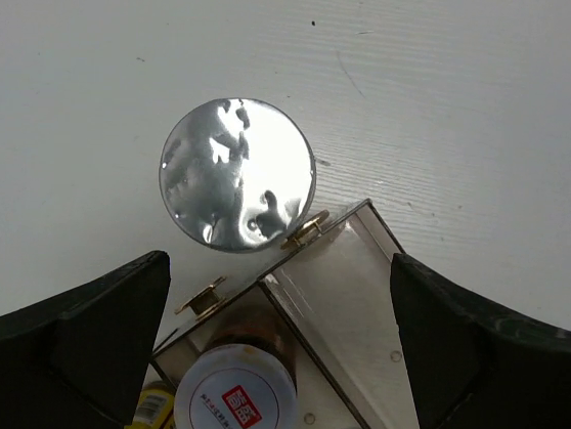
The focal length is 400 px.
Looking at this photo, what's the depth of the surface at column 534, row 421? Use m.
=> Approx. 0.06m.
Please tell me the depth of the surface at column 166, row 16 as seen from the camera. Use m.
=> Approx. 0.30m.
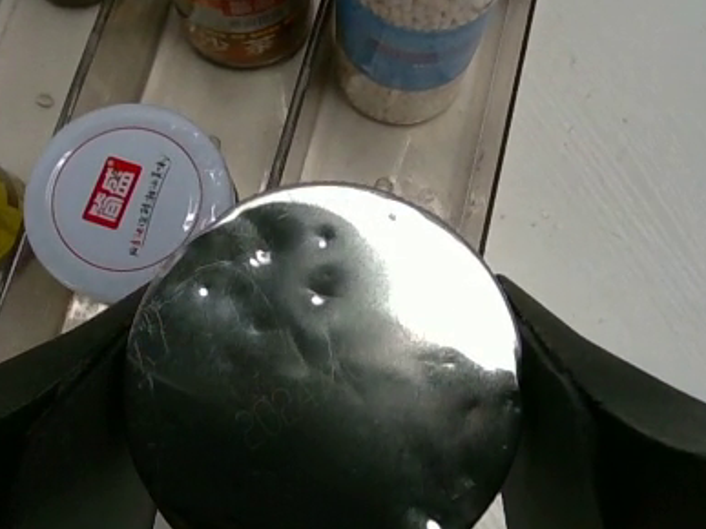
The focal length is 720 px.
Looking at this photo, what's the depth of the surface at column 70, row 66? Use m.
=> Approx. 0.32m.
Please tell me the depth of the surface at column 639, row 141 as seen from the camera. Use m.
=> Approx. 0.33m.
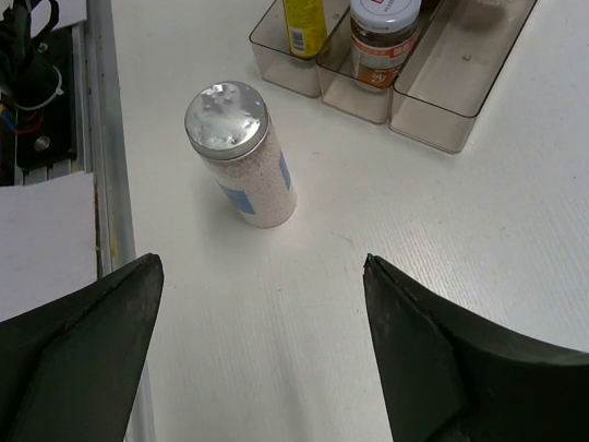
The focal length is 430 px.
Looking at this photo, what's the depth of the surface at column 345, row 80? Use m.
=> Approx. 0.40m.
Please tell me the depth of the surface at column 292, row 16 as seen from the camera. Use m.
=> Approx. 0.42m.
